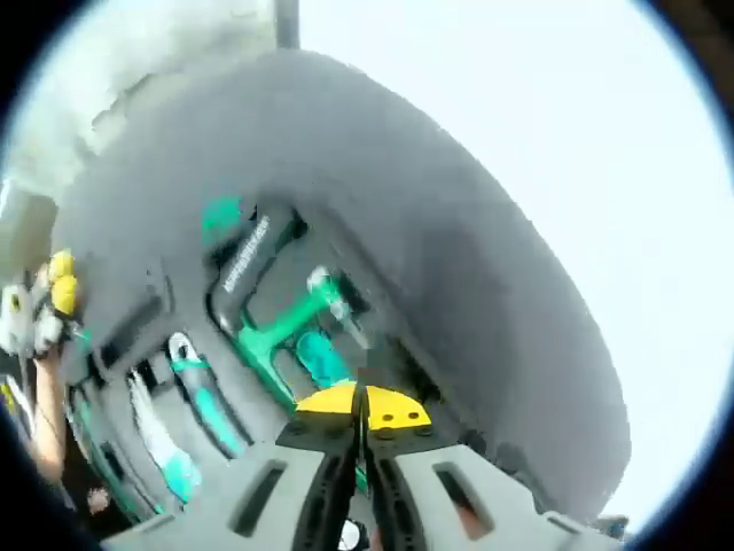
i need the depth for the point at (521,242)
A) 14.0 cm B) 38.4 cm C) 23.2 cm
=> C
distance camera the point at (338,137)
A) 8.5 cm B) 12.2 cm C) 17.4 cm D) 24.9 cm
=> D
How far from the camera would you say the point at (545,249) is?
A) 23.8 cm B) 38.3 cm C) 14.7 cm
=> A
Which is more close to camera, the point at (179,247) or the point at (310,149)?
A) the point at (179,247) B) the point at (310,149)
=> A
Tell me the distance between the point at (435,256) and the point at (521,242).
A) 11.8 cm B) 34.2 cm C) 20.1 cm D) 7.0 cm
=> A
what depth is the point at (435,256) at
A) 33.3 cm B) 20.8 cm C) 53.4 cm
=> B
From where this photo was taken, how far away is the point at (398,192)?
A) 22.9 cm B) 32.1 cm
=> A
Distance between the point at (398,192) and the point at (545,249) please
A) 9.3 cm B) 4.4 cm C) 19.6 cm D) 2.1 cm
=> C
